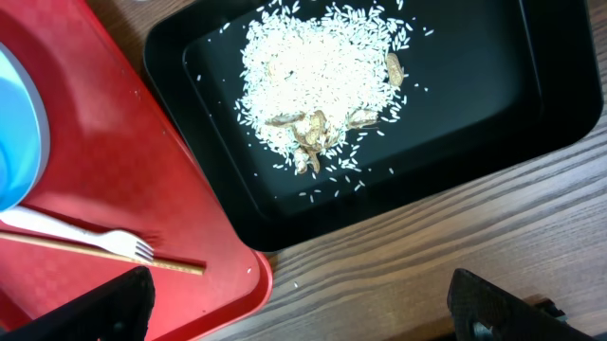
Q1. In this image, how far are the gripper's fingertips from the red tray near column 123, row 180, in mm? Just the number.
A1. 249

Q2. How far forward of the tool tip is the white fork, along the tool axis, in mm? Just the number.
A2. 167

Q3. How far is it, along the gripper's heading, from the fingertips to the chopstick, in mm? Just the number.
A3. 164

Q4. is the gripper right of the bowl near column 24, row 121
Reply YES or NO.
A4. YES

Q5. How far is it, along the gripper's heading, from the fingertips to the bowl near column 24, row 121, in mm? Just the number.
A5. 187

